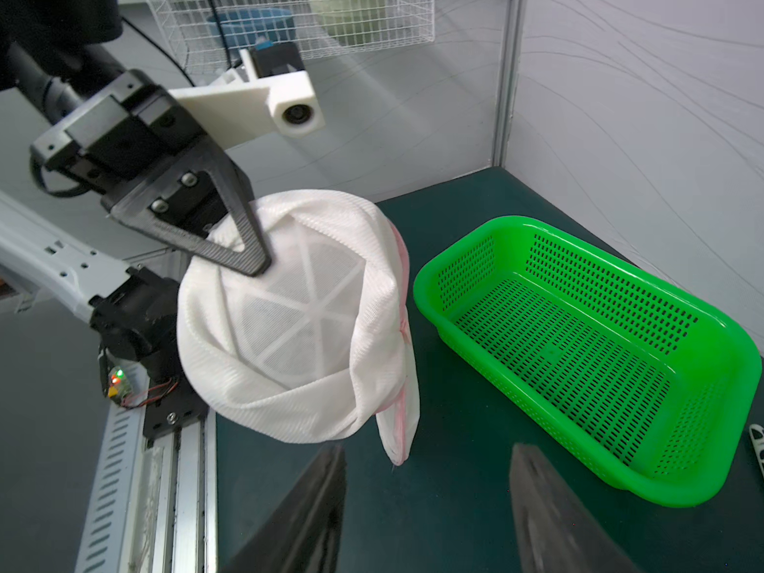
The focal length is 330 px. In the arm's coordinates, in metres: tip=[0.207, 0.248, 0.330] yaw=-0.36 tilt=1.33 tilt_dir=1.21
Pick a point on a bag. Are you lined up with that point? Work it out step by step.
Bag: at (297, 322)
Spot straight below the gripper: below the picture
Error right in the picture ≈ -0.068 m
Error up in the picture ≈ 0.079 m
Picture right, in the arm's axes = (cos(yaw), sin(yaw)) = (cos(-0.36), sin(-0.36)) = (0.936, -0.352)
Picture up, in the arm's axes = (-sin(yaw), cos(yaw)) = (0.352, 0.936)
Move = error right * picture right + error up * picture up = -0.068 * (0.936, -0.352) + 0.079 * (0.352, 0.936) = (-0.036, 0.098) m
Target = tip + move = (0.207, 0.248) + (-0.036, 0.098) = (0.171, 0.346) m
Distance to move = sqrt((-0.036)^2 + 0.098^2) = 0.104 m
Lined up (within 0.02 m)? 0.104 >= 0.02, so no
